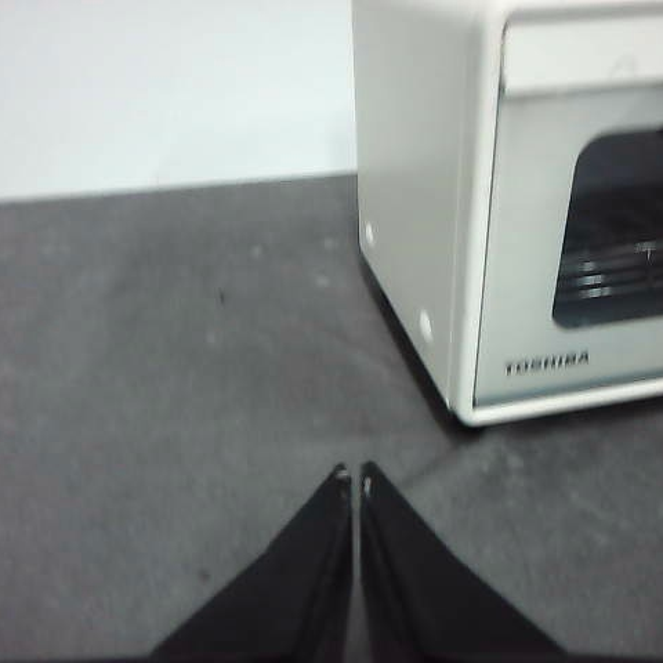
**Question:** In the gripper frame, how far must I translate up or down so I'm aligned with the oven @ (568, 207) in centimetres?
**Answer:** 3.2 up

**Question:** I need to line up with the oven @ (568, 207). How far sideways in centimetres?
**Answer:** 8.2 right

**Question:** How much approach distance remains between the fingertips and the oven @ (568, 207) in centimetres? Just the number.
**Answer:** 13.1

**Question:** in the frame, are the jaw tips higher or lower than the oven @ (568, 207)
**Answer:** lower

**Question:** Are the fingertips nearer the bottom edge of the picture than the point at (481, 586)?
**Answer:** no

